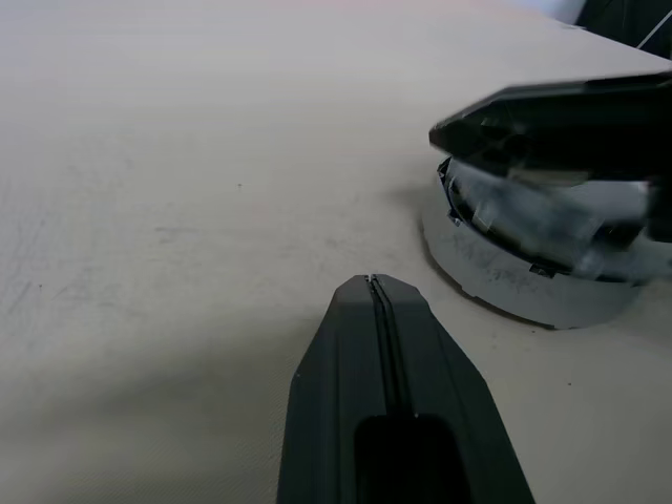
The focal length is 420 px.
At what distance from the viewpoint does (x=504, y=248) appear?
0.152 m

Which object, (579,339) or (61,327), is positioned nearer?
(61,327)

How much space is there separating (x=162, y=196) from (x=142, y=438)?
112mm

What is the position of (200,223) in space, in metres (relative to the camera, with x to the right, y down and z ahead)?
(-0.057, -0.014, 0.174)

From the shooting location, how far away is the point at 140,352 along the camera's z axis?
0.409 feet

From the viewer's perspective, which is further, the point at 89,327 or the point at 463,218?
the point at 463,218

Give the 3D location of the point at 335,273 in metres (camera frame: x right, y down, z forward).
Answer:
(0.000, 0.007, 0.162)

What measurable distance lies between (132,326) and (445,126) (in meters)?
0.133

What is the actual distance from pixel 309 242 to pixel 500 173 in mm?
80

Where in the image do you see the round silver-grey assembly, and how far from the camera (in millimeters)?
(526, 289), 150 millimeters

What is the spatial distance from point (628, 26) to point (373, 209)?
1027 millimetres

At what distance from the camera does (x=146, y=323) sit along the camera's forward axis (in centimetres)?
13.3

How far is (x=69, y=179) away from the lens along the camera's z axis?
187 mm

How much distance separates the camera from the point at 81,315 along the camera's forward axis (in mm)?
132

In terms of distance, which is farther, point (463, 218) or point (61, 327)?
point (463, 218)

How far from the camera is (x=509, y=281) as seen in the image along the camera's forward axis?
0.499 feet

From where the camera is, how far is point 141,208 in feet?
0.582

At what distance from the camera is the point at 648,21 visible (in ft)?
2.804
